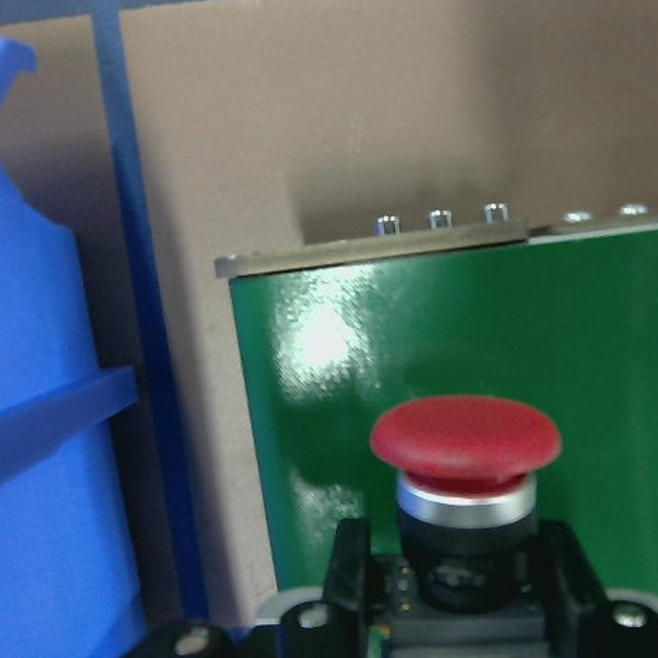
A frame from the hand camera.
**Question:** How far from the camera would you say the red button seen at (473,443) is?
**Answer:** It's roughly 12.5 cm from the lens.

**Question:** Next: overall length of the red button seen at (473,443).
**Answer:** I'd put the red button seen at (473,443) at 3.8 cm.

